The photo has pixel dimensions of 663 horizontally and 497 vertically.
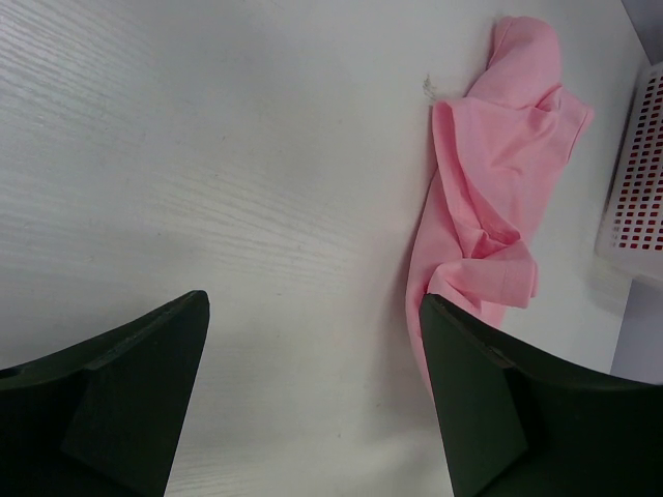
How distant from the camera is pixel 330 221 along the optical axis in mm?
260

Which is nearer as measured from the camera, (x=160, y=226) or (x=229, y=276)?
(x=160, y=226)

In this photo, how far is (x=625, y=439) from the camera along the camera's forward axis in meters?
0.05

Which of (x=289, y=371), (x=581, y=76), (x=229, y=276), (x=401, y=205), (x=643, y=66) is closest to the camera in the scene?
(x=229, y=276)

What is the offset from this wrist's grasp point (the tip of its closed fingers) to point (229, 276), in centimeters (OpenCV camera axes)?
(-4.8, -0.5, 7.2)

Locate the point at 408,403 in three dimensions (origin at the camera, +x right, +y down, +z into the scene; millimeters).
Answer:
(69, 125, 339)

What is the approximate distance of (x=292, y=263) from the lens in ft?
0.81

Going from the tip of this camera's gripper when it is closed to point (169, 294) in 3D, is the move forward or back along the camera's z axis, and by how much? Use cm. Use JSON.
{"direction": "forward", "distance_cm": 5.3}

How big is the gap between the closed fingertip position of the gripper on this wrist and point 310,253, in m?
0.11

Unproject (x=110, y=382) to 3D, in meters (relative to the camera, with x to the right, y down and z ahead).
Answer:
(-0.045, 0.027, 0.084)

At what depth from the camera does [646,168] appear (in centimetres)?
51.6

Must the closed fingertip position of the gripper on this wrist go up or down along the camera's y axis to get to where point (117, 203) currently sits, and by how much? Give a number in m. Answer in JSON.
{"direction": "up", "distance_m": 0.040}

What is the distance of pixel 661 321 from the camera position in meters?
0.68

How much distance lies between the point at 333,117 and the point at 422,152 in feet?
0.29

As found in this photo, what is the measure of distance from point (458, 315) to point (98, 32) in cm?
18.1

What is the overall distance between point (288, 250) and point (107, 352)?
15.8 centimetres

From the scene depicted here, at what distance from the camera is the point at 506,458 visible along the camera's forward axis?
76mm

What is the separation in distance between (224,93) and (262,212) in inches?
2.55

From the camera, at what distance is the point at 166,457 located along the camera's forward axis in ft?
0.37

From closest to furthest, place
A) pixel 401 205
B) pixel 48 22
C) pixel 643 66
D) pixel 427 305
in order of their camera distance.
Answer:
pixel 427 305
pixel 48 22
pixel 401 205
pixel 643 66

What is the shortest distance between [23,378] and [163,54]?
0.16 m

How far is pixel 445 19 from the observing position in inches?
11.78

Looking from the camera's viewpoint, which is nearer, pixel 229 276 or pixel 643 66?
pixel 229 276

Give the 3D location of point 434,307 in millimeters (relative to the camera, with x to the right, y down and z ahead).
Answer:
(34, 16, 127)

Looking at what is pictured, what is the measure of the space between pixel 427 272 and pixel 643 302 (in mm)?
633

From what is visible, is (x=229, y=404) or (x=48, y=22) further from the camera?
(x=229, y=404)

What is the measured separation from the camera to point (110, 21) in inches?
6.69
